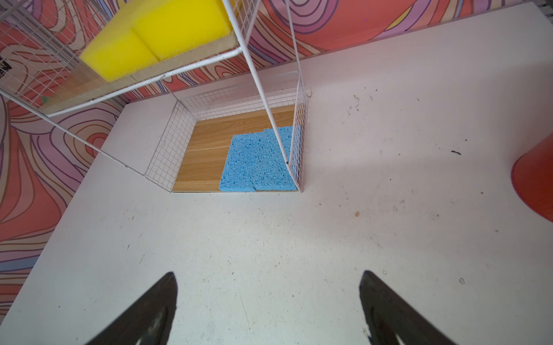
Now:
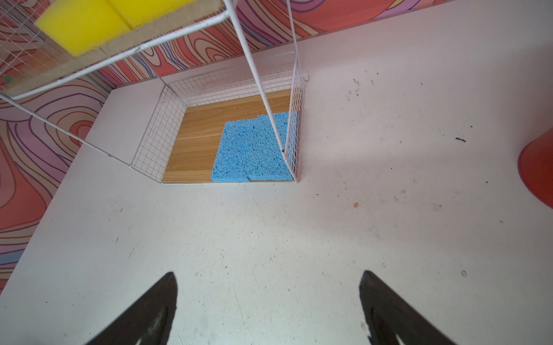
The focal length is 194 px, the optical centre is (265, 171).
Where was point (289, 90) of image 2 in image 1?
[292, 106]
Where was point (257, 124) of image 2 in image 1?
[263, 137]
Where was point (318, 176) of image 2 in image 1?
[321, 186]
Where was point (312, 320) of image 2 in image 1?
[315, 325]
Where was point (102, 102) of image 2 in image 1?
[116, 115]
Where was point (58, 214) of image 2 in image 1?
[73, 222]
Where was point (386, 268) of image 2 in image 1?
[386, 275]
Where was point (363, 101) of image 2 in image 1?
[363, 115]
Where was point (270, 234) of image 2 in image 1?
[275, 242]
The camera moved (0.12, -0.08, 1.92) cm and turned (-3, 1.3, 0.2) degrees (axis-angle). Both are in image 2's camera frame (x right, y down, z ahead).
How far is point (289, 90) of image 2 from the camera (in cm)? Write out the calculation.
In image 1: (292, 106)
Lens distortion: small
Corrected for the turn = (292, 106) rotated by (3, -1.3, -0.2) degrees = (288, 95)
Disparity in y = 95 - 90 = 5 px, too small to triangulate
Depth by eye: about 39.8 cm
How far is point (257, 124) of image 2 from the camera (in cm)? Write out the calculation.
In image 1: (263, 137)
Lens distortion: small
Corrected for the turn = (263, 137) rotated by (3, -1.3, -0.2) degrees = (258, 126)
Disparity in y = 126 - 124 = 2 px, too small to triangulate
Depth by eye: about 36.9 cm
